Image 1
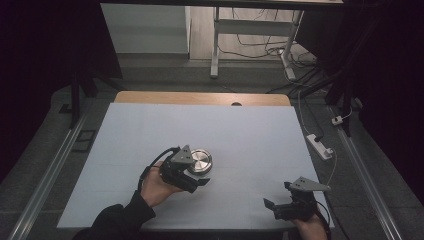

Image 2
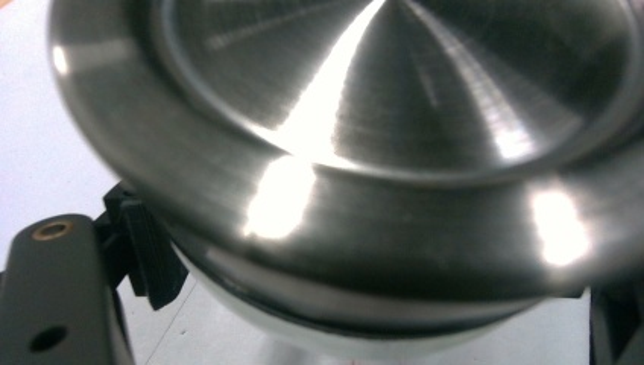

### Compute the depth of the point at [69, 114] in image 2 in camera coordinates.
Around 23.7 cm

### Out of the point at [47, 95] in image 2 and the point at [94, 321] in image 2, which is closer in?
The point at [94, 321] in image 2

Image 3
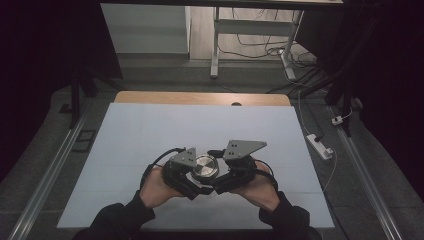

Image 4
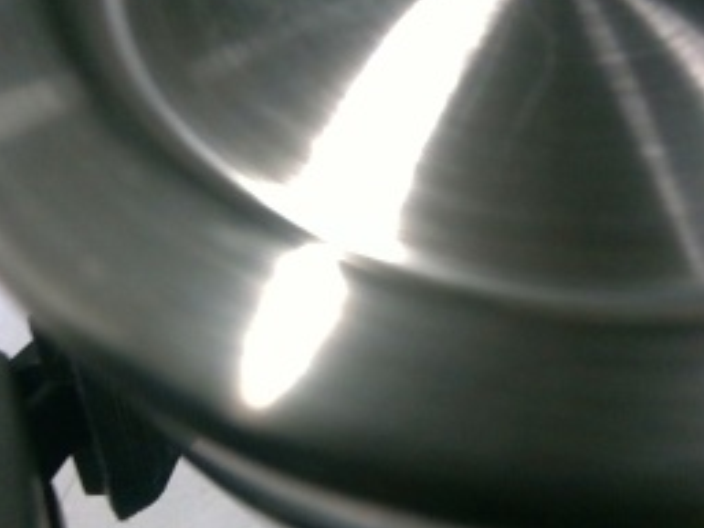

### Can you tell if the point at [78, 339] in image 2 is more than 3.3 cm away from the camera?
Yep

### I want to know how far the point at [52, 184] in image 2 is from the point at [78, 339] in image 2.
Around 21.3 cm

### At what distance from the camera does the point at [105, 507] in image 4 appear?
Around 20.2 cm

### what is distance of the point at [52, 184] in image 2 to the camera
Around 21.0 cm

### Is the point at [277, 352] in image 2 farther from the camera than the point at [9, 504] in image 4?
Yep

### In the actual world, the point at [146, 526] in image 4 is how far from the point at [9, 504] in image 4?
Around 15.6 cm

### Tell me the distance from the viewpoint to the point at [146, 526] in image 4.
Around 19.7 cm

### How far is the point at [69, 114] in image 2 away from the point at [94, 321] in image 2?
Around 24.8 cm

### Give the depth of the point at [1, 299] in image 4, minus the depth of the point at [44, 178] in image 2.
3.2 cm

